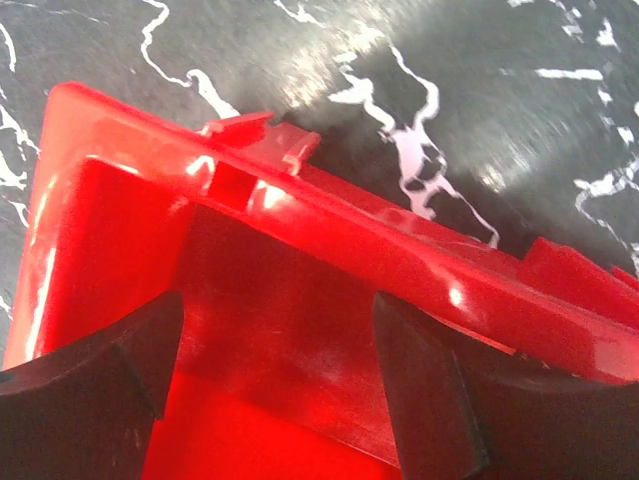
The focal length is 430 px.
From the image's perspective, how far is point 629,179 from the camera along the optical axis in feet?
0.46

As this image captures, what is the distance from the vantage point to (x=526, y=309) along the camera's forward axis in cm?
9.7

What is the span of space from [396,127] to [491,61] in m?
0.03

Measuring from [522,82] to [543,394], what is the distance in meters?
0.11

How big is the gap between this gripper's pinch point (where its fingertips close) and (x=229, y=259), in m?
0.02

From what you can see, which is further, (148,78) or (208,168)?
(148,78)

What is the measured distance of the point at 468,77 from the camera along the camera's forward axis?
0.14 meters

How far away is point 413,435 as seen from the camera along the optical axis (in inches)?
4.23

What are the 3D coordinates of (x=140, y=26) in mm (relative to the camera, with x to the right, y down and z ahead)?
(-59, -70, 137)

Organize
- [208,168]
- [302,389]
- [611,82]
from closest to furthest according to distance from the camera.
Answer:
[208,168]
[611,82]
[302,389]

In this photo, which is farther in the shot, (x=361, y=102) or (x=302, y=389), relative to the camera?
(x=302, y=389)

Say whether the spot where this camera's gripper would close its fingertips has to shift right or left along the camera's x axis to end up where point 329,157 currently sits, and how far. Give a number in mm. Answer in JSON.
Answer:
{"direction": "right", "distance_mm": 24}

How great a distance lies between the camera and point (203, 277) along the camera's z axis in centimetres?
16.3

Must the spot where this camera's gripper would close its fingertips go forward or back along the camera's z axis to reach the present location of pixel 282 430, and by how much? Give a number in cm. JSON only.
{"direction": "forward", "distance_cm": 3.3}

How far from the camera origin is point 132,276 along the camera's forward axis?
135mm

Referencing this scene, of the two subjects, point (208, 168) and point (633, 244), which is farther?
point (633, 244)

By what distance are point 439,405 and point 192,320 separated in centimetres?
11.0

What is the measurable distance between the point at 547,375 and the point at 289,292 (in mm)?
100

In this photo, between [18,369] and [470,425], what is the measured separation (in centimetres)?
8.3

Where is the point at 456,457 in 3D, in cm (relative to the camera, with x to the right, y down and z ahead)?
(2.5, 4.0, 8.2)

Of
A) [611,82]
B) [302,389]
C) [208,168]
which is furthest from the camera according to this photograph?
[302,389]

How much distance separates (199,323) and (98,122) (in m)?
0.10

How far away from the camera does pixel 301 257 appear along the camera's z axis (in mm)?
156

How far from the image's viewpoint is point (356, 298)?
0.16m

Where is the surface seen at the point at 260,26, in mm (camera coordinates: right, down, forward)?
(-19, -67, 135)

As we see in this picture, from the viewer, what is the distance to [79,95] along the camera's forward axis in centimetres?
9.0

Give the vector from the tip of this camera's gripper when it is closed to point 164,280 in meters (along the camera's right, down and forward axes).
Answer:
(-0.038, -0.004, 0.011)
